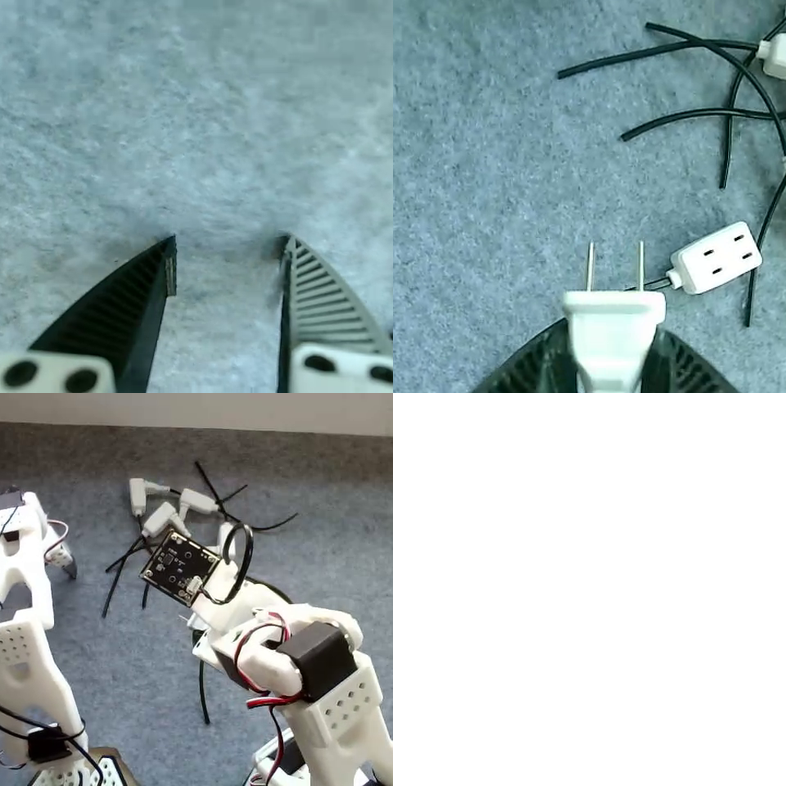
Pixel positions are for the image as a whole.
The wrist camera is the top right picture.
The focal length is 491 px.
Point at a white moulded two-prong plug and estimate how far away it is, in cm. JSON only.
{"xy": [613, 311], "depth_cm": 12.1}
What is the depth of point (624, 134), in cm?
30.0
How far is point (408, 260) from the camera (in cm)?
26.9
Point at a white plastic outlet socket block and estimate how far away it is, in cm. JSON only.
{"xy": [715, 259], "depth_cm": 28.7}
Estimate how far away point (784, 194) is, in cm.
32.4
